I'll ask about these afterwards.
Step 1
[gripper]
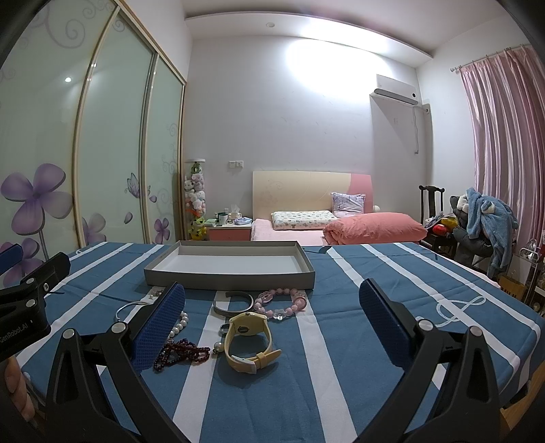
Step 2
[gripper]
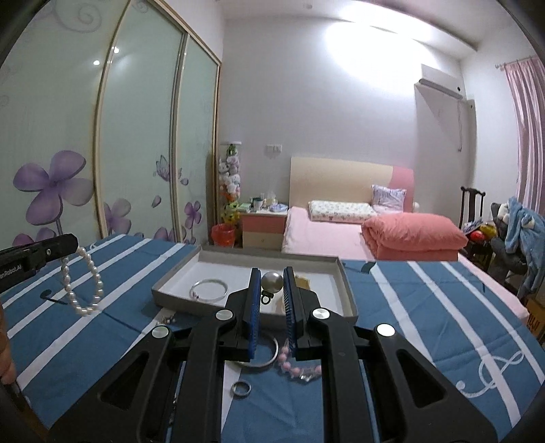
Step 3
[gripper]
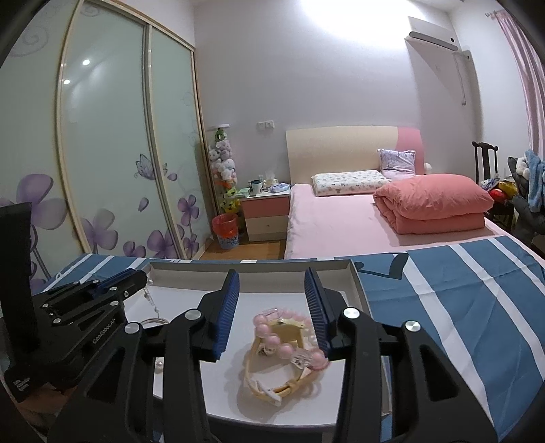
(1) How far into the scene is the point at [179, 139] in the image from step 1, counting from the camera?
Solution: 222 cm
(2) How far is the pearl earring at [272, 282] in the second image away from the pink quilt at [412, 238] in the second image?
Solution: 124 cm
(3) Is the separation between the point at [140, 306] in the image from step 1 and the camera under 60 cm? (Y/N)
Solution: Y
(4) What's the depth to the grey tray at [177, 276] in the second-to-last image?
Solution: 38 cm
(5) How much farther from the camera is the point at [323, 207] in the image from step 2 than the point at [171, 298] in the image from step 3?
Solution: 174 cm
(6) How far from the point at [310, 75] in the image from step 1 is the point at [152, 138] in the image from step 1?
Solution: 205 cm
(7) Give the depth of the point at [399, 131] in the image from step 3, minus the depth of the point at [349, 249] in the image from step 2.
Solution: 42 cm
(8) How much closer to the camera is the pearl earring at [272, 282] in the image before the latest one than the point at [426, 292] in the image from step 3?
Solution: 9 cm
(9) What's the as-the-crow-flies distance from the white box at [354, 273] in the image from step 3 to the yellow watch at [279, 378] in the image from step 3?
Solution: 16 cm
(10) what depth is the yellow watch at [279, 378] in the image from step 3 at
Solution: 15 cm
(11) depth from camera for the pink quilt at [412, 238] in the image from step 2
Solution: 105 cm
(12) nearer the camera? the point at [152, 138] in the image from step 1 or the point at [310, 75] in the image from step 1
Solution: the point at [152, 138] in the image from step 1
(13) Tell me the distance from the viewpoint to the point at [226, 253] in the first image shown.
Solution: 54 cm
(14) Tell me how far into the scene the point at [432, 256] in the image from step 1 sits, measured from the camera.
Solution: 48 cm
